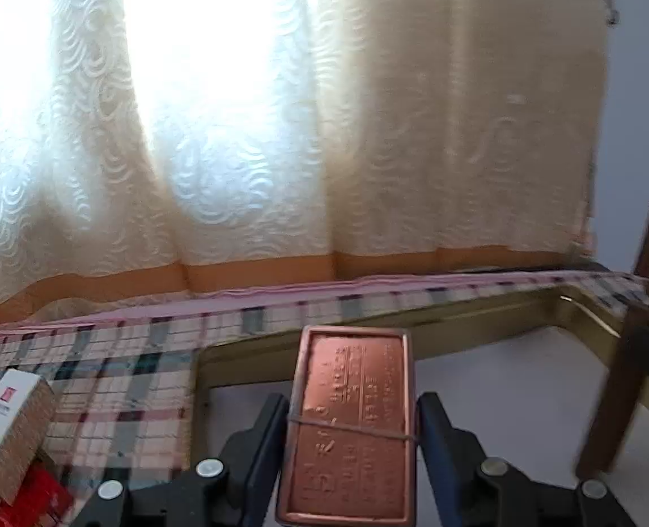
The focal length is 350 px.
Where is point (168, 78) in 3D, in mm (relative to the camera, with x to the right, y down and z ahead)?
(-123, -149, 225)

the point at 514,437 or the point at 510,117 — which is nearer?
the point at 514,437

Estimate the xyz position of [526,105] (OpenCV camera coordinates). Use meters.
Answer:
(0.187, -0.161, 0.269)

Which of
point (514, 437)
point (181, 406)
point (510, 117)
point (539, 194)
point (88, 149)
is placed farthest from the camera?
point (539, 194)

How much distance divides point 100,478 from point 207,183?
0.755 feet

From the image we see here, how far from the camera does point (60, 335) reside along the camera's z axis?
26.6 centimetres

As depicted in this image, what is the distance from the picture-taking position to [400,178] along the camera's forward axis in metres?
0.30

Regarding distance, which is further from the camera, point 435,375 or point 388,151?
point 388,151

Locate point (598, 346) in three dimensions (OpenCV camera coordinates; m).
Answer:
(0.219, 0.058, 0.208)

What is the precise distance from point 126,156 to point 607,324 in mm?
406

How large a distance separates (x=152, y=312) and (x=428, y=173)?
0.28m

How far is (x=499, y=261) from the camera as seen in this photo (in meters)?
0.37

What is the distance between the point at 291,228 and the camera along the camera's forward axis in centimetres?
30.5

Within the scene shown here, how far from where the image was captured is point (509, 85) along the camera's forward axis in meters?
0.26

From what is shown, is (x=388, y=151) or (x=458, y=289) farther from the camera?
(x=458, y=289)

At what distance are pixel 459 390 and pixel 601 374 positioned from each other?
0.12 meters

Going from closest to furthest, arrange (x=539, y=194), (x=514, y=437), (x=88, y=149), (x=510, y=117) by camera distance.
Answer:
(x=514, y=437), (x=88, y=149), (x=510, y=117), (x=539, y=194)

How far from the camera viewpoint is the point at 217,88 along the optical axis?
0.763ft

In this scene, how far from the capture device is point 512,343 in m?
0.23

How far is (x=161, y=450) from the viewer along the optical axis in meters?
0.17

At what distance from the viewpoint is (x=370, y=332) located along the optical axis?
0.12 m

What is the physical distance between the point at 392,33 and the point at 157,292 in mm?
313

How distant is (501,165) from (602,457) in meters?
0.27
